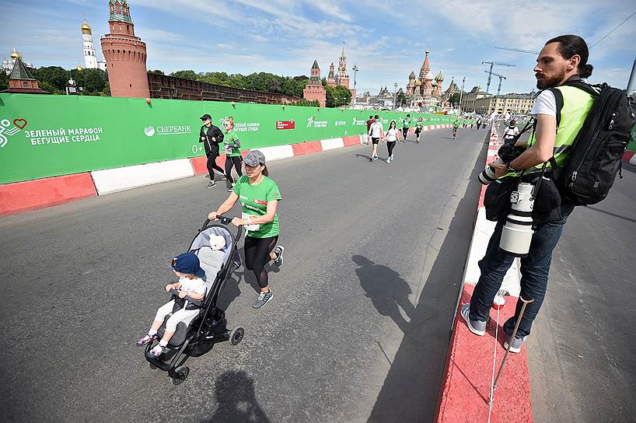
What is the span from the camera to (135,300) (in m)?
3.45

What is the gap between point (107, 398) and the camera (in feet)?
7.73

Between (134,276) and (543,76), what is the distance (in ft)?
15.0

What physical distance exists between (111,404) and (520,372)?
3073mm

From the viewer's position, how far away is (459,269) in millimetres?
4445

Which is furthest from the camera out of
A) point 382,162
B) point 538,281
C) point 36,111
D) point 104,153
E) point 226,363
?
point 382,162

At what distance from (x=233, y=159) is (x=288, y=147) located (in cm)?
573

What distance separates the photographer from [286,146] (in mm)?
14023

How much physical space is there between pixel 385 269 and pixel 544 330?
6.16 ft

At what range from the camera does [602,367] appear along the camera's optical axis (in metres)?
2.80

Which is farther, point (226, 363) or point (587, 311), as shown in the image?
point (587, 311)

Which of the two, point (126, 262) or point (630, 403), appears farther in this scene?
point (126, 262)

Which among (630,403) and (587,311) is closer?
(630,403)

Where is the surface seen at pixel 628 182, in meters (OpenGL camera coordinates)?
(11.59, 1.09, -11.50)

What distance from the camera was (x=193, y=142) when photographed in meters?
10.1

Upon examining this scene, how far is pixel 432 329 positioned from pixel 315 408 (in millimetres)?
1523

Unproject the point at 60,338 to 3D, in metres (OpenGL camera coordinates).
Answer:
(-2.42, -1.20, -2.90)

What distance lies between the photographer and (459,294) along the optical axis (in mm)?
3424

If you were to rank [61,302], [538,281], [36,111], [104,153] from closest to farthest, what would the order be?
1. [538,281]
2. [61,302]
3. [36,111]
4. [104,153]

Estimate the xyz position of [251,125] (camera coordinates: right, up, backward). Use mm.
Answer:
(-2700, 3490, -12523)

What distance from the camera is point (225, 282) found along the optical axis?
2945 millimetres

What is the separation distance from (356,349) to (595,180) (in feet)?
7.36

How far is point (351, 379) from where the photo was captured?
259 cm
